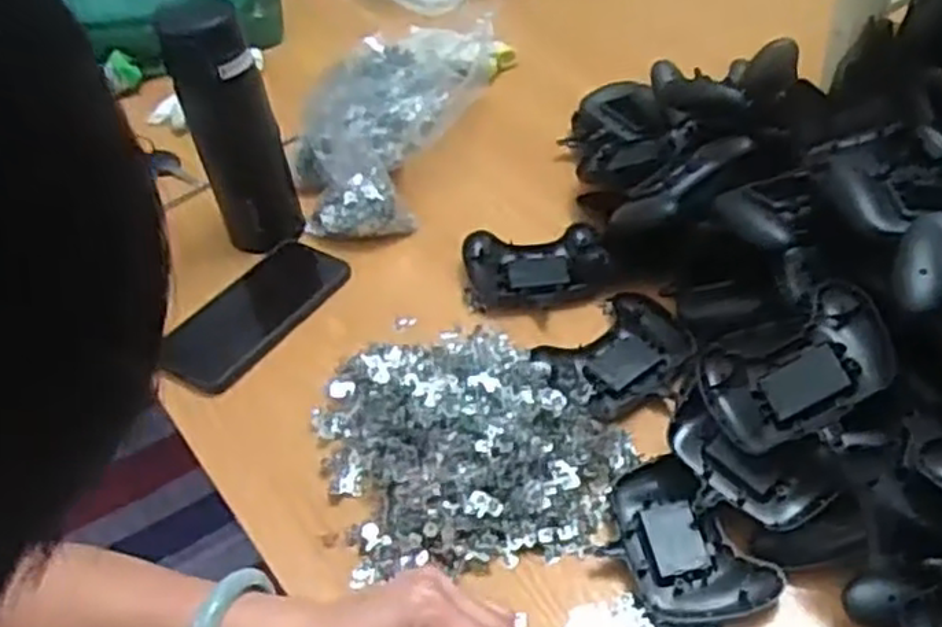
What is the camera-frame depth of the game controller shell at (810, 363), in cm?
60.7
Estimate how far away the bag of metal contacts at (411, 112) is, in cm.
92.4
